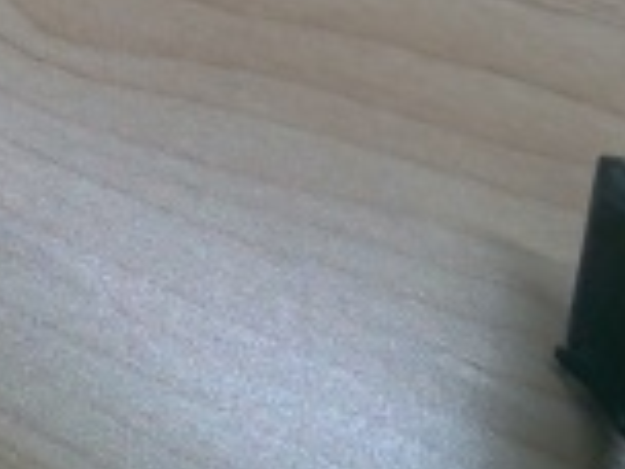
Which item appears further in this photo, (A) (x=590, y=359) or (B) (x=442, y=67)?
(B) (x=442, y=67)

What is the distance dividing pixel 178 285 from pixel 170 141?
20 mm

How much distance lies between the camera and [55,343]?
105 mm

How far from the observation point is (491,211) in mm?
120

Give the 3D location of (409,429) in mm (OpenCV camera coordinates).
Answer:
(10, 22, 109)

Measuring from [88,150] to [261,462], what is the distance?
4.4cm

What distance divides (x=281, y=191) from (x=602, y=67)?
1.95 inches

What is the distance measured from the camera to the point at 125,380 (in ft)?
0.344

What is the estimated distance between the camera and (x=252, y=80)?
0.398ft

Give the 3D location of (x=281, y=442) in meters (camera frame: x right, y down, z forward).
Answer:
(-0.004, 0.024, 0.106)

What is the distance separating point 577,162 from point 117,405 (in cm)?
6.7

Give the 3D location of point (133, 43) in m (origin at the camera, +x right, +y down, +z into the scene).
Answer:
(-0.025, -0.027, 0.121)

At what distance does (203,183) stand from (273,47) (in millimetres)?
23

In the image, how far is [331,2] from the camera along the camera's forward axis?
128 mm

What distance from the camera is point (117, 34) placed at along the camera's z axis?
12.1cm

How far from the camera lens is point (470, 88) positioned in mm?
127

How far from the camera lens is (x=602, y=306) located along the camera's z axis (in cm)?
9.3

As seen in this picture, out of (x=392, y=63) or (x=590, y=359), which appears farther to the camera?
(x=392, y=63)

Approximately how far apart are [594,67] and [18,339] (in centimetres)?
8.6

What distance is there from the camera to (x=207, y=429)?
105 mm
